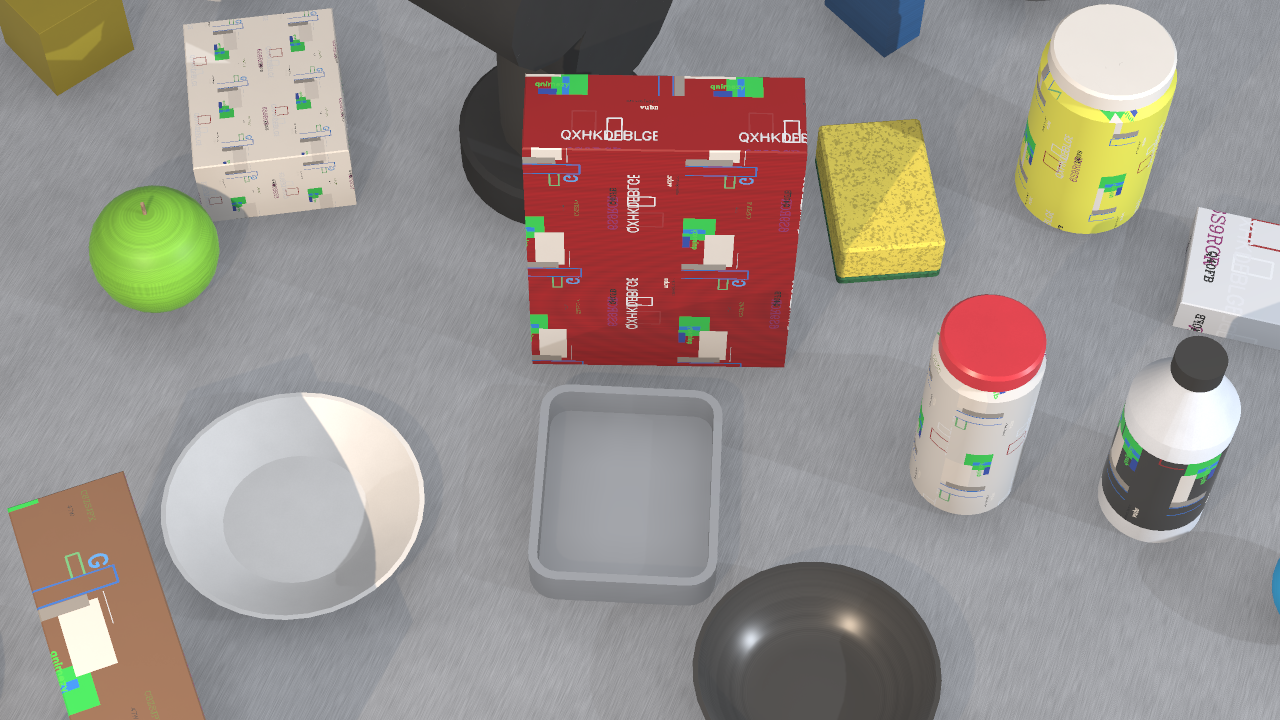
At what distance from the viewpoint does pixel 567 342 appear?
1.509 meters

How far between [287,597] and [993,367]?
43.6cm

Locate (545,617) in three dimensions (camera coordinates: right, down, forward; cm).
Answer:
(-5.6, 15.3, 143.0)

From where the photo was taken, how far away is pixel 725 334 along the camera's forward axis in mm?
1499

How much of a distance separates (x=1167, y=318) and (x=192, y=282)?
0.625 metres

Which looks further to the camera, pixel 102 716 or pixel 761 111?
pixel 761 111

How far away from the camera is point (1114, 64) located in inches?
58.64

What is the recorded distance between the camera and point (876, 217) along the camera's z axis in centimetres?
155.2

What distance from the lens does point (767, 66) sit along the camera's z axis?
5.479 ft

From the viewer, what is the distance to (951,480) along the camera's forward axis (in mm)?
1436

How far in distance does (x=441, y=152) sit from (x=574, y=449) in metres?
0.255

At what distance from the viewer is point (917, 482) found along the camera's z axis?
146.9 cm

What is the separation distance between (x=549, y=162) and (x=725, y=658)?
0.306 meters

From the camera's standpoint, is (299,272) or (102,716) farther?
(299,272)

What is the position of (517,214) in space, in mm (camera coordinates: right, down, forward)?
(-81, -96, 1581)

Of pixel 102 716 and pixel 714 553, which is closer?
pixel 102 716

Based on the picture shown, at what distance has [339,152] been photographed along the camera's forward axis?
155.1 centimetres
